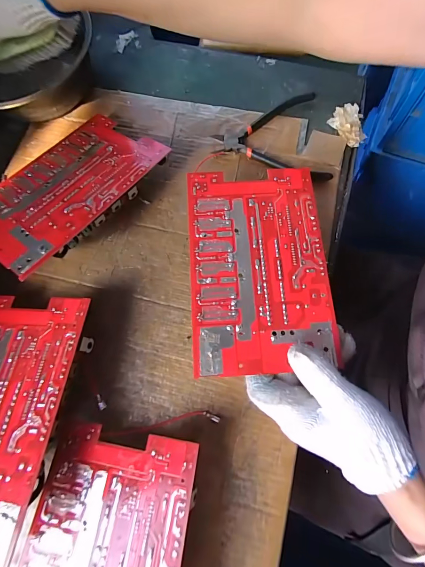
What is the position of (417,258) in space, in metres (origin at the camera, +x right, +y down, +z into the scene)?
(0.320, -0.042, 0.440)

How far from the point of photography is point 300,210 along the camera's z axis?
0.950ft

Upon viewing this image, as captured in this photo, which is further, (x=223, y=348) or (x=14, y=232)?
(x=14, y=232)

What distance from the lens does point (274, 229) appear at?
28.5 cm

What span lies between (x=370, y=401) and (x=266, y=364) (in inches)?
3.22

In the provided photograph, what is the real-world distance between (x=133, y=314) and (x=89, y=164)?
17.4 cm

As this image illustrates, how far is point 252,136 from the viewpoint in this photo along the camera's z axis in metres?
0.356

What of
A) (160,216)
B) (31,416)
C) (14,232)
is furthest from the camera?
(160,216)

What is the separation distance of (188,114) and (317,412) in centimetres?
36.7

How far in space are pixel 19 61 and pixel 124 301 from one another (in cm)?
29.7

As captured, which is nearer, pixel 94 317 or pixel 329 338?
pixel 329 338

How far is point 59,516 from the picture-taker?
0.262 m

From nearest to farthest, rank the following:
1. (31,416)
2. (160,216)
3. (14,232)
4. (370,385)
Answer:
(31,416) < (14,232) < (160,216) < (370,385)

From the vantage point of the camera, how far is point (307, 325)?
265mm

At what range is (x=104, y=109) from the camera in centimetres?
38.6

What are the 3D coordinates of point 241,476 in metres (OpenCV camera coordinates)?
(0.028, 0.171, 0.282)

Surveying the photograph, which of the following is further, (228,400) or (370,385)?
(370,385)

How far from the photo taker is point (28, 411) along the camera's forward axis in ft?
0.865

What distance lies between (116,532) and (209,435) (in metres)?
0.095

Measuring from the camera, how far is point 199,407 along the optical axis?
29.8 cm

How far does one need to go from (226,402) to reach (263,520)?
0.098m

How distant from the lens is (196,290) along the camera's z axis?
0.902ft

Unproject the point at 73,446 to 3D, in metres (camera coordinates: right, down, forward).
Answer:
(-0.119, 0.138, 0.278)
